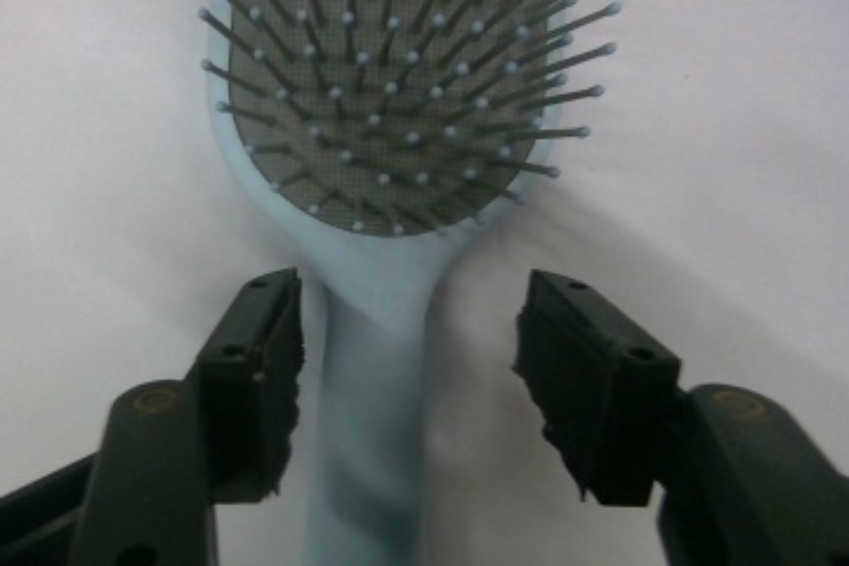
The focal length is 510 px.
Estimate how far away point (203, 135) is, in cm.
11.6
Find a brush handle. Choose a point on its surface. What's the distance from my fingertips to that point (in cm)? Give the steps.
Where the fingertips would meet: pixel (400, 321), depth ≈ 11.2 cm
Brush handle: pixel (366, 512), depth ≈ 9.6 cm
Forward = object depth - fingertip depth = 9.6 - 11.2 = -1.6 cm
Right of the fingertips ≈ -0.8 cm
Down from the fingertips ≈ 3.5 cm
Distance = √(forward² + right² + down²) = √((-1.6)² + (-0.8)² + 3.5²) = 3.9 cm
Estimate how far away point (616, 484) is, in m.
0.072
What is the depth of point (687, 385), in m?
0.129
